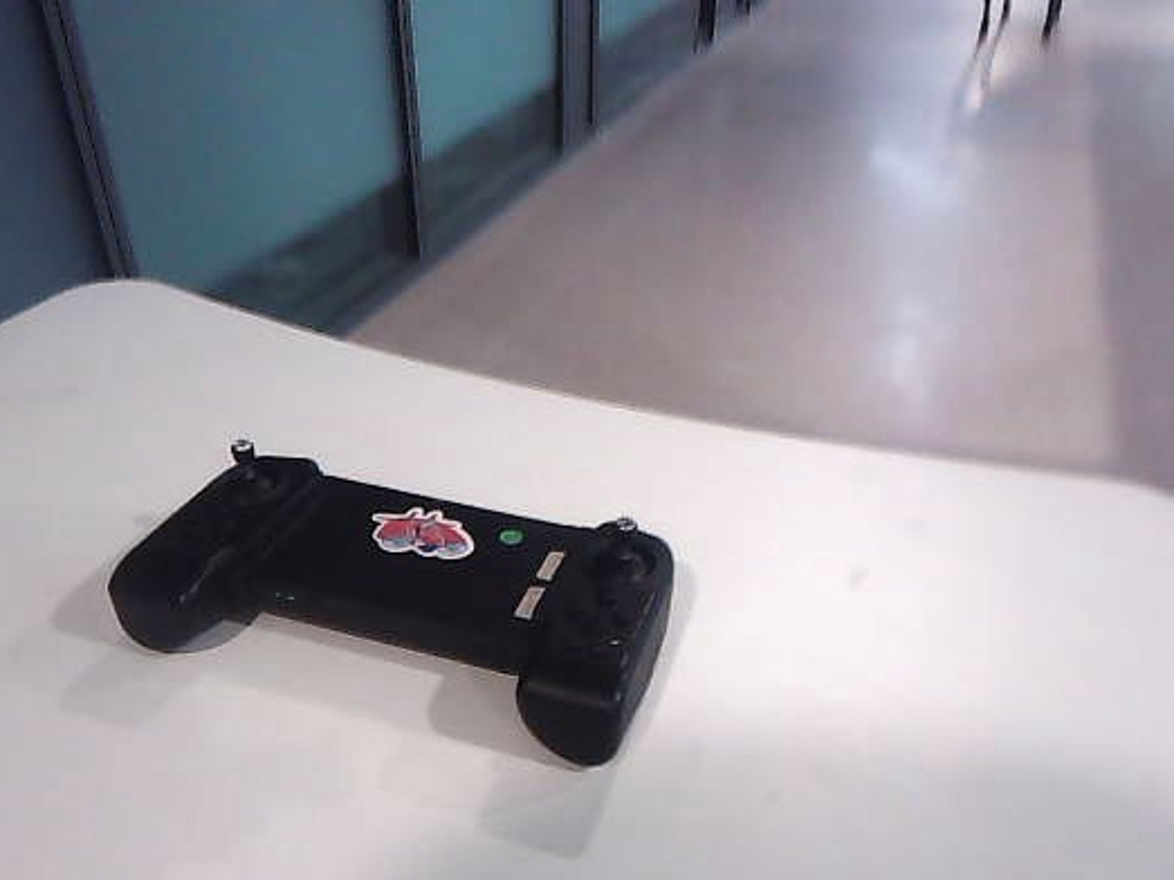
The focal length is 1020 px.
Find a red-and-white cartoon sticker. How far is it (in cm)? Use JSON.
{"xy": [416, 528], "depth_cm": 45.1}
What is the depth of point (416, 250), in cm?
269.9
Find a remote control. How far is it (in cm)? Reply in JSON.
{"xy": [551, 605], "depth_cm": 39.8}
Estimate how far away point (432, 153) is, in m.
2.709
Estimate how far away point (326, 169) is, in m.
2.259
